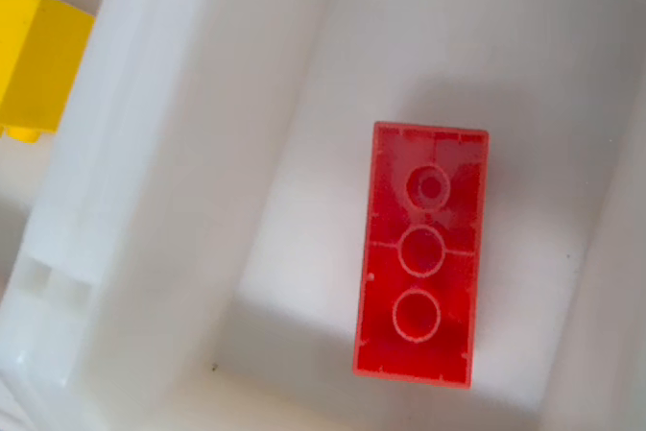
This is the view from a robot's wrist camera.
Operator: If the camera image is displayed rotated a half-turn, which side, right or left, would the yellow lego at (6, 41) be on relative to the red lego at (415, 329)?
Robot: Right
Operator: If paper is unrolled rightward across the image from beyond both, which of the yellow lego at (6, 41) or the red lego at (415, 329) vanishes under it first?
Robot: The yellow lego
Operator: Suppose the image is a map with north at the bottom. Is the yellow lego at (6, 41) north of the red lego at (415, 329)?
Robot: No
